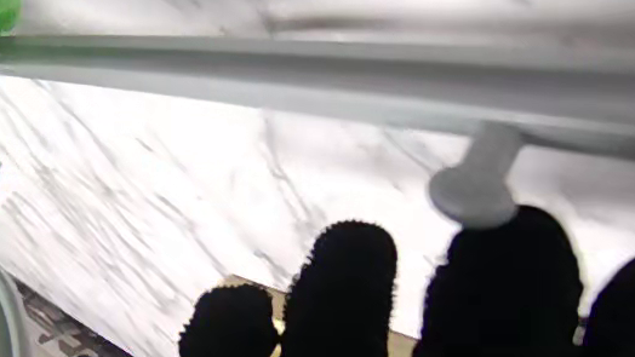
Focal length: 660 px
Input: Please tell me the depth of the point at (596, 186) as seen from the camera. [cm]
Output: 16.9 cm
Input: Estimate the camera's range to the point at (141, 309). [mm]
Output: 525 mm
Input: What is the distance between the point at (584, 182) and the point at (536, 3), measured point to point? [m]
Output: 0.051 m
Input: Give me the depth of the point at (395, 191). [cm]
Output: 20.5 cm
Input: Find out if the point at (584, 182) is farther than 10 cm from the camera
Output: yes
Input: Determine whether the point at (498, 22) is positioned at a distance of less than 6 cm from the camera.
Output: no
